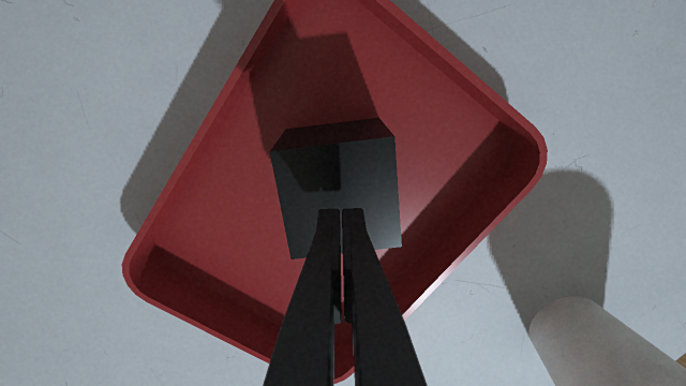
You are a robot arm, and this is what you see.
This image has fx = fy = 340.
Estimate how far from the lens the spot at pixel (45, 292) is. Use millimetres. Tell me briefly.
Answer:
The spot at pixel (45, 292) is at a depth of 221 millimetres.
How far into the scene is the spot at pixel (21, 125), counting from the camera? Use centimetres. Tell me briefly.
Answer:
The spot at pixel (21, 125) is at a depth of 18 centimetres.
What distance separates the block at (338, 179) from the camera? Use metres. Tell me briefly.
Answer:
The range from the camera to the block at (338, 179) is 0.14 metres.
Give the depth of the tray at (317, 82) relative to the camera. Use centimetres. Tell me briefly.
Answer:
From where the picture was taken, the tray at (317, 82) is about 18 centimetres away.
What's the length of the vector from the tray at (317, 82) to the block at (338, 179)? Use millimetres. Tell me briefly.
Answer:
A string stretched from the tray at (317, 82) to the block at (338, 179) would measure 63 millimetres.
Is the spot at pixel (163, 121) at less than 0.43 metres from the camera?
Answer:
yes
